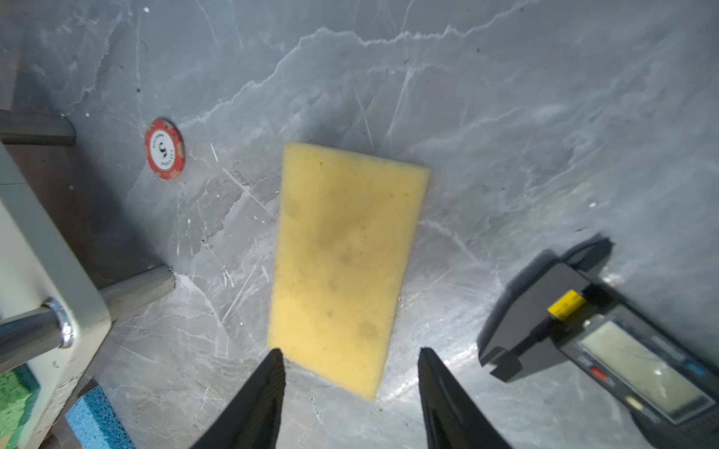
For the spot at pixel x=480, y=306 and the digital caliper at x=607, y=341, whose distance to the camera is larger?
The spot at pixel x=480, y=306 lies farther out.
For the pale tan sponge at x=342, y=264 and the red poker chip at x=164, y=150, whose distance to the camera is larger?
The red poker chip lies farther out.
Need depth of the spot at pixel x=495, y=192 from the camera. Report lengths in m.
Looks like 0.113 m.
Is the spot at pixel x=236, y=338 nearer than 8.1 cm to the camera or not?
No.
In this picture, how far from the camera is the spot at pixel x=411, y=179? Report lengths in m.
About 0.106 m from the camera.
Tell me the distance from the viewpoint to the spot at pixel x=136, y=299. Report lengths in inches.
7.2 in, roughly.
